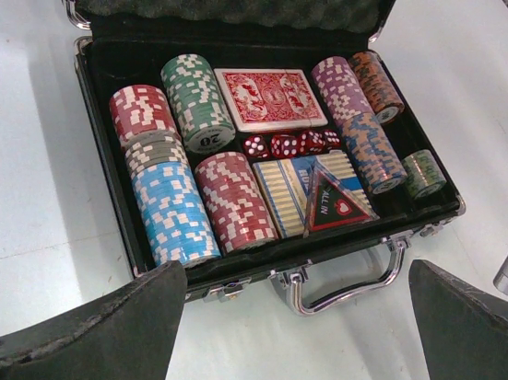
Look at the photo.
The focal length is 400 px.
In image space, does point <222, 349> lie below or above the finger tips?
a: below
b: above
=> a: below
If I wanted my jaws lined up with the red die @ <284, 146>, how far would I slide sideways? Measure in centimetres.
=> Left: 1 centimeter.
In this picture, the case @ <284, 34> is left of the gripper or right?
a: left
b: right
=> a: left
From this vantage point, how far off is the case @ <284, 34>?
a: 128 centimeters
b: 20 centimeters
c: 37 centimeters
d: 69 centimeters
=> c: 37 centimeters
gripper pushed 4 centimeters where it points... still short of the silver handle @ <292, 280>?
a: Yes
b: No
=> a: Yes
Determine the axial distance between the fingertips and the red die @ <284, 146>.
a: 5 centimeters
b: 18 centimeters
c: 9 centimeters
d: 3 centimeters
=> b: 18 centimeters
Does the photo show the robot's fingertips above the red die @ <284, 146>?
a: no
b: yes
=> a: no
